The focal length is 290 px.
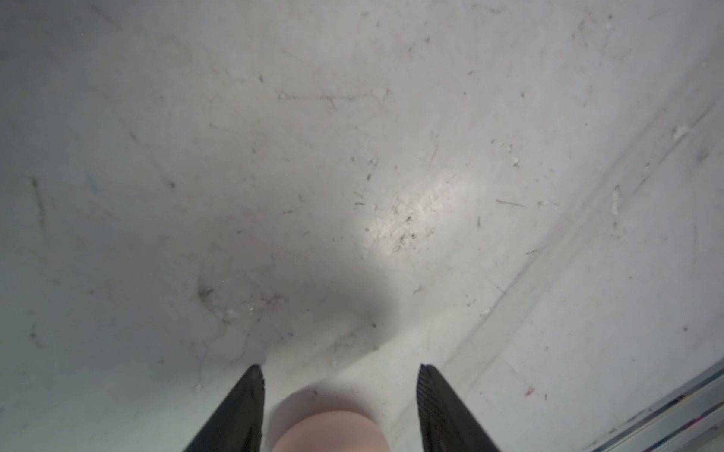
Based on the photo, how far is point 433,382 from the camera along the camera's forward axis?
8.7 cm

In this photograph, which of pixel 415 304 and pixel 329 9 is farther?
pixel 415 304

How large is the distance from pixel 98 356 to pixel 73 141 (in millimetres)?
63

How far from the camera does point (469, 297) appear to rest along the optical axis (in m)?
0.12

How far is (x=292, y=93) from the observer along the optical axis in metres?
0.08

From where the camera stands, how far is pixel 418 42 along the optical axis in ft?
0.27

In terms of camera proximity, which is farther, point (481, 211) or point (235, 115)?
point (481, 211)

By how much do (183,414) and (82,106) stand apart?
9.8 centimetres

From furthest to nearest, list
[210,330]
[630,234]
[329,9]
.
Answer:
[630,234] → [210,330] → [329,9]

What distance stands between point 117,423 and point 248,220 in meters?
0.08

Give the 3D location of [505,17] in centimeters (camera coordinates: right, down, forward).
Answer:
(4.2, -5.8, 8.7)

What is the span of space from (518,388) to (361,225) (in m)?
0.11

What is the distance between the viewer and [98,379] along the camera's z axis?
0.09 m

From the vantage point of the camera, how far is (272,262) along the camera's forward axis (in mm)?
93

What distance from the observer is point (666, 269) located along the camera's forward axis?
0.14m

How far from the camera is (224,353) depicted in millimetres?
99

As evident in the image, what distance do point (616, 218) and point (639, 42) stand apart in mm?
60

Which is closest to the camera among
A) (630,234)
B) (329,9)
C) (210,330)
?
(329,9)

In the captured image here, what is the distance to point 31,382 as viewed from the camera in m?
0.09

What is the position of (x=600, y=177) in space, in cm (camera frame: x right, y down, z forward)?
(8.9, -1.7, 11.4)

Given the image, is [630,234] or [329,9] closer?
[329,9]

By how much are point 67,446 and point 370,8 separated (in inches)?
6.45

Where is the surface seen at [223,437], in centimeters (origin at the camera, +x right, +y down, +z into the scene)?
(-3.2, 4.5, 6.6)
